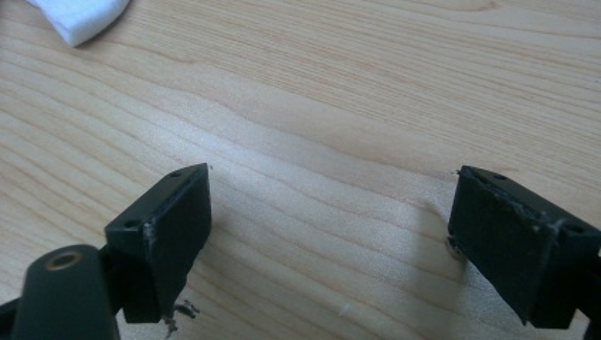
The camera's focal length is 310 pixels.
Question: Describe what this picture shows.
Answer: Two black gripper fingers are held open over a light wood-grain surface, with part of a white, fabric-like item at the top left.

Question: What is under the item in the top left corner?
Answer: A light wood-grain surface

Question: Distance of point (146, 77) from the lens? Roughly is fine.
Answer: about 0.13 m

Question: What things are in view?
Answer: Black gripper fingers, a white fabric-like item, a wood-grain surface

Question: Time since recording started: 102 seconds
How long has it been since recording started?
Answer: It has been 102 seconds.

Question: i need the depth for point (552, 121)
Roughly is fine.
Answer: about 0.12 m

